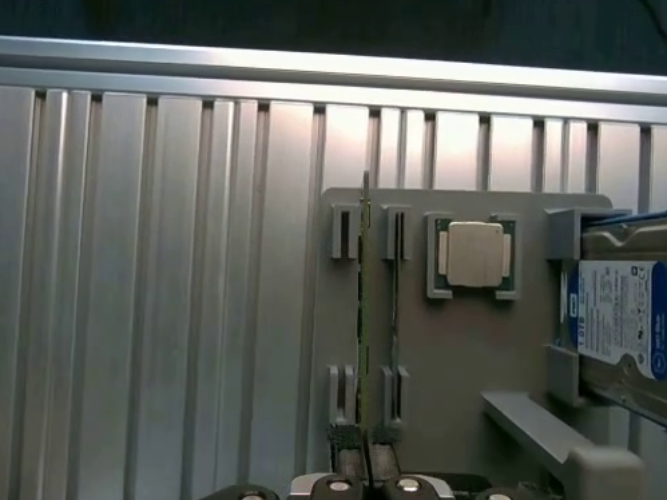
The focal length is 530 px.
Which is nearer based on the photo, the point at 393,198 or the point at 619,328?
the point at 619,328

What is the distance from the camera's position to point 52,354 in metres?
0.367

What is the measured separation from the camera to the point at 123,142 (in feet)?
1.224

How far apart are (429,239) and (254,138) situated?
0.143 metres

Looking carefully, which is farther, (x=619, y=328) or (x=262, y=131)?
(x=262, y=131)

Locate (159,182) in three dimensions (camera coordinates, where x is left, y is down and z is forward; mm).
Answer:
(123, -48, 373)

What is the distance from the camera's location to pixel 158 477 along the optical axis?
366 millimetres

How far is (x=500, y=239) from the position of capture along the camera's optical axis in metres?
0.355

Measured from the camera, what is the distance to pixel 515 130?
0.380 meters

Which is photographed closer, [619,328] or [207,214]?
[619,328]

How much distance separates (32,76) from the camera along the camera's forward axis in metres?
0.371

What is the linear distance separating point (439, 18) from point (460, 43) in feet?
0.260

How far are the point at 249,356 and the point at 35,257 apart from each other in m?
0.166

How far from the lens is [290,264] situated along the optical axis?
37.3cm

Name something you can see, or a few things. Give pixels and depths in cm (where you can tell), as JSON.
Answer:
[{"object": "silver processor chip", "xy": [469, 252], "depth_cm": 35.5}, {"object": "ram", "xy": [365, 320]}, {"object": "hard drive", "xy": [643, 320], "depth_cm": 27.0}, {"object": "grey holder", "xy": [469, 373], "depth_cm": 36.7}]

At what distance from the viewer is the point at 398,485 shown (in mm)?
109

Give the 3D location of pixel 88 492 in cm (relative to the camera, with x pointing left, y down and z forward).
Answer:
(17.0, 16.9, 36.5)

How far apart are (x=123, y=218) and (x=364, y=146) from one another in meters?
0.178
